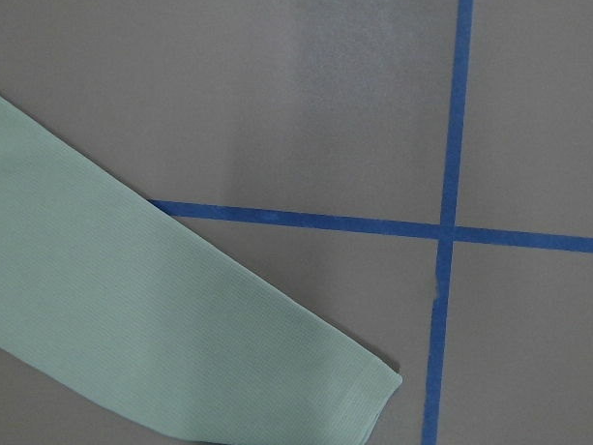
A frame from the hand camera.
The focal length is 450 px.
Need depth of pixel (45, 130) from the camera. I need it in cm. 33.0 centimeters
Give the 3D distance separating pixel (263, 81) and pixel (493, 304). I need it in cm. 22.1 centimeters
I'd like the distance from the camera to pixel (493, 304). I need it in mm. 299 millimeters
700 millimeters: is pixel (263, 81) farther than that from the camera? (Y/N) N
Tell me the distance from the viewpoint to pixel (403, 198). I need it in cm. 30.6 centimeters
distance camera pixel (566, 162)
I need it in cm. 29.8 centimeters
